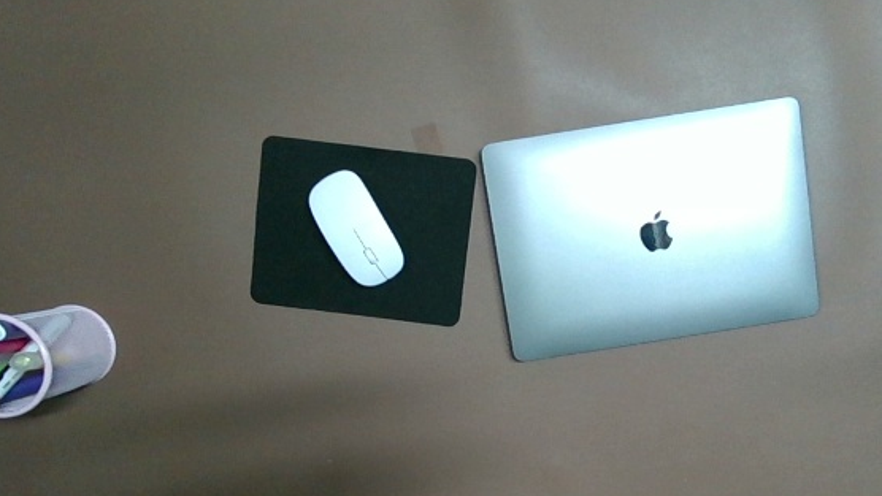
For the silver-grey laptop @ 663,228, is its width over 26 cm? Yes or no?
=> no
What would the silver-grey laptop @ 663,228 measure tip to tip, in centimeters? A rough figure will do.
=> 30 cm
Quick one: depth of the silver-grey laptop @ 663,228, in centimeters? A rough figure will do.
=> 59 cm
